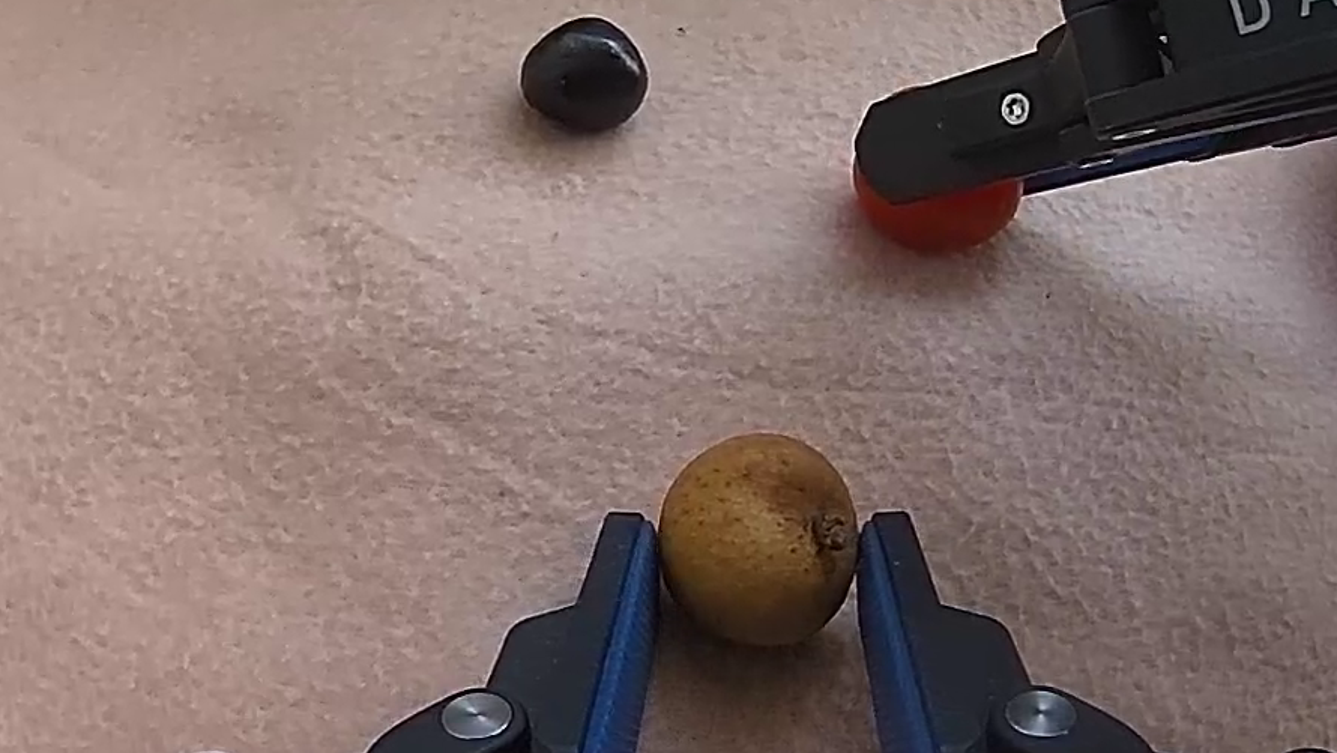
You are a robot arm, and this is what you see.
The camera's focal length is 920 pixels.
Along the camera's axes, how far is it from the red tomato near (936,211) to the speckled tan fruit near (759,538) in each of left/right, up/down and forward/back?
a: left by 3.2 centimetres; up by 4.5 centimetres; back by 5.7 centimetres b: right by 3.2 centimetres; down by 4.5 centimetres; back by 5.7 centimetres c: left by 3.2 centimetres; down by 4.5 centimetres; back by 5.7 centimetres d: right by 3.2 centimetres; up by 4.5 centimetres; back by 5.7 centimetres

c

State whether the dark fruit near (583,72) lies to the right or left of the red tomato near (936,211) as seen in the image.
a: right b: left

b

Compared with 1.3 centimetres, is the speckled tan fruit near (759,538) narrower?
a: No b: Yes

a

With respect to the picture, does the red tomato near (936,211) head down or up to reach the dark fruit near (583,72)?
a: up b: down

a

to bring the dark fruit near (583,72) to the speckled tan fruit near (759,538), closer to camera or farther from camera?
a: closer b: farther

a

